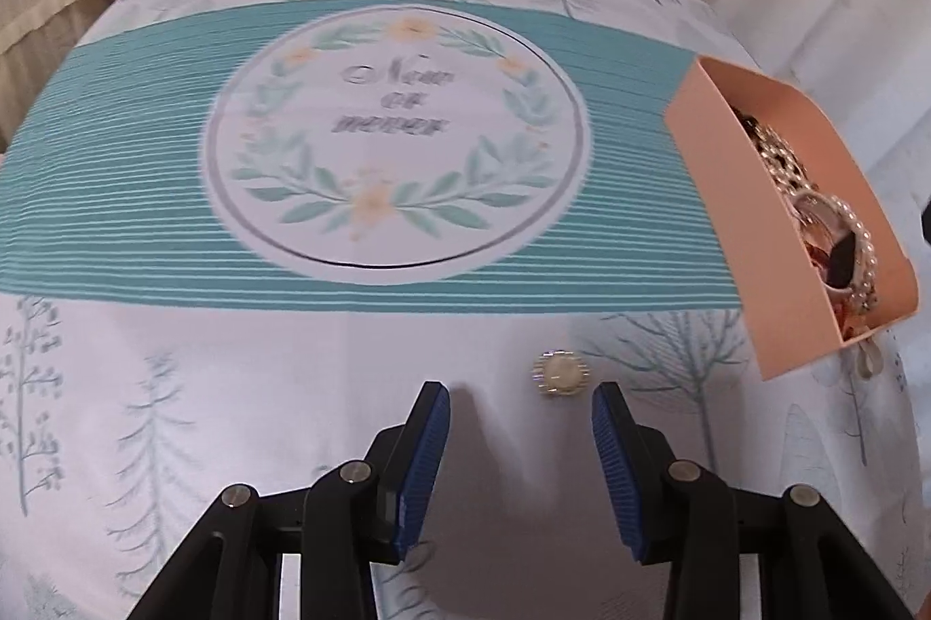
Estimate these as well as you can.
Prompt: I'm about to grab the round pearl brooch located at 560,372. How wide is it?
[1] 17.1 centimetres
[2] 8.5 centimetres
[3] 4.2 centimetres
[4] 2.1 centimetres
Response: 4

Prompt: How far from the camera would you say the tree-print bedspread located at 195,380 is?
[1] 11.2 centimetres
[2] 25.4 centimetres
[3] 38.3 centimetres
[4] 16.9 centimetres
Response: 1

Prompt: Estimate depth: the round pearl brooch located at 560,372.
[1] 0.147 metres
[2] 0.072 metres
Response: 1

